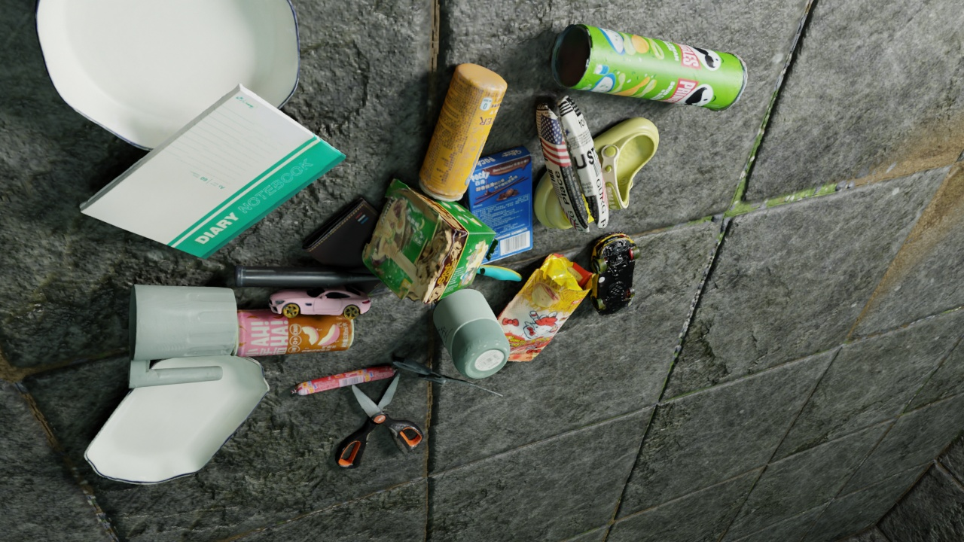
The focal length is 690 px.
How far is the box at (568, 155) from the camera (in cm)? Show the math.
Endpoints: (554, 101), (587, 230)
Physical size: about 15.8 cm
Size in the image = sqrt((587 - 554)^2 + (230 - 101)^2) = 133 px
Distance from the camera = focal length * physical size / size in the image = 690 * 15.8 / 133 = 82.0 cm
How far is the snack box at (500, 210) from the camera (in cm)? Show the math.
Endpoints: (498, 152), (500, 259)
Physical size: about 13.7 cm
Size in the image = sqrt((500 - 498)^2 + (259 - 152)^2) = 107 px
Distance from the camera = focal length * physical size / size in the image = 690 * 13.7 / 107 = 88.3 cm
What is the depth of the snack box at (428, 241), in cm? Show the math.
Endpoints: (374, 229), (477, 271)
Physical size: about 13.3 cm
Size in the image = sqrt((477 - 374)^2 + (271 - 229)^2) = 111 px
Distance from the camera = focal length * physical size / size in the image = 690 * 13.3 / 111 = 82.7 cm
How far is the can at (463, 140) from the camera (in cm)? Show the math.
Endpoints: (484, 68), (435, 199)
Physical size: about 15.5 cm
Size in the image = sqrt((484 - 435)^2 + (199 - 68)^2) = 140 px
Distance from the camera = focal length * physical size / size in the image = 690 * 15.5 / 140 = 76.4 cm
